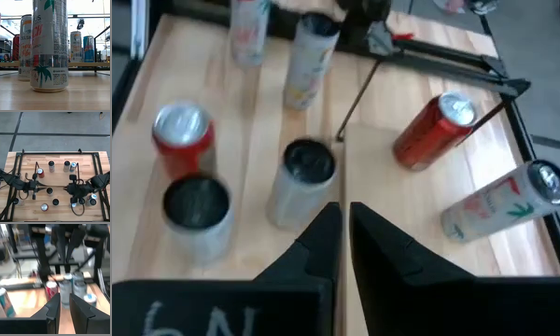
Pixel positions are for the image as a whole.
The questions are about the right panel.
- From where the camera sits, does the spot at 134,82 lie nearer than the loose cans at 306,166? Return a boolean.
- False
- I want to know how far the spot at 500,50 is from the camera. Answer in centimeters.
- 238.0 centimeters from the camera.
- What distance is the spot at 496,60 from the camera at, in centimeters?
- 72.7 centimeters, roughly.
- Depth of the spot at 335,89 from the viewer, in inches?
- Looks like 22.3 inches.
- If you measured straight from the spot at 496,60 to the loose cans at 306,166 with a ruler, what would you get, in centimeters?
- It comes to 64.5 centimeters.
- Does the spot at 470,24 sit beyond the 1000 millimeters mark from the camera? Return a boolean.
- True
